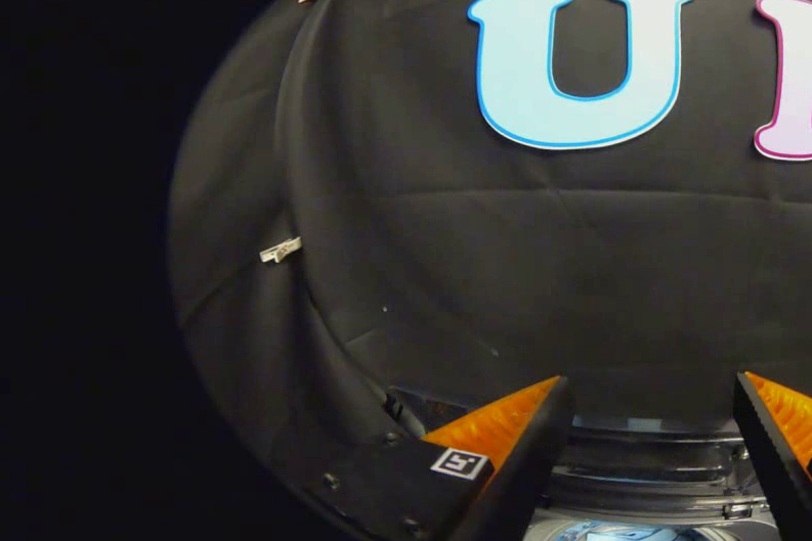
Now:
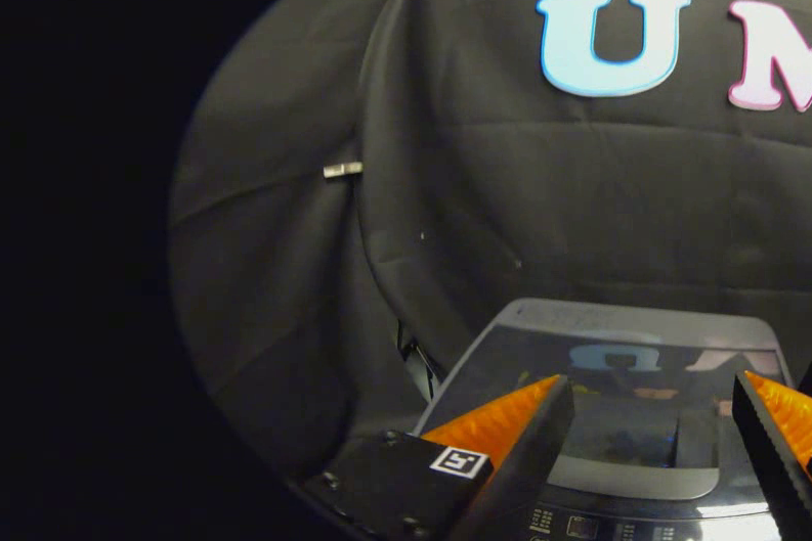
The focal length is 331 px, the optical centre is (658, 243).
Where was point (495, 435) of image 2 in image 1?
on the gripper
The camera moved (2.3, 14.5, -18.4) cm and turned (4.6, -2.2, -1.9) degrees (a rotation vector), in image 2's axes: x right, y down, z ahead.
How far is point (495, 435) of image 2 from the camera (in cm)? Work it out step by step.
In image 1: it moves with the camera, so can't triangulate
Estimated depth ≈ 8.6 cm
